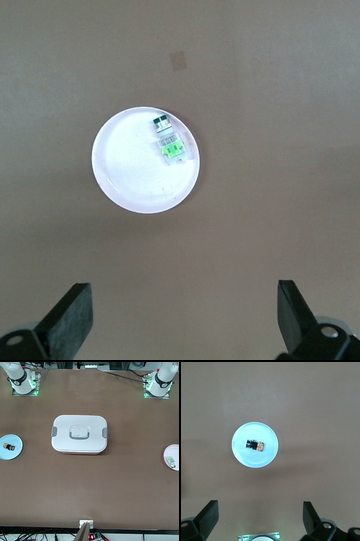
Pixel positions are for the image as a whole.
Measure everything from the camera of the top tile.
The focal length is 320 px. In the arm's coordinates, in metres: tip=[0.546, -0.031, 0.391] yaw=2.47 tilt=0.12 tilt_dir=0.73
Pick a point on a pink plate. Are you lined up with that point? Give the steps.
Pink plate: pixel (130, 174)
Going straight down, the gripper lands at: (205, 158)
Offset right in the image ≈ -0.132 m
Offset up in the image ≈ -0.023 m
Image right, in the arm's axes = (cos(yaw), sin(yaw)) = (cos(2.47), sin(2.47)) = (-0.783, 0.622)
Image up, in the arm's axes = (-sin(yaw), cos(yaw)) = (-0.622, -0.783)
Move = offset right × image right + offset up × image up = -0.132 × (-0.783, 0.622) + (-0.023) × (-0.622, -0.783) = (0.118, -0.064) m
Goal = tip + move = (0.546, -0.031) + (0.118, -0.064) = (0.664, -0.095) m
Distance to move = √(0.118² + (-0.064)²) = 0.134 m
Lined up (within 0.02 m)? 0.134 ≥ 0.02, so no
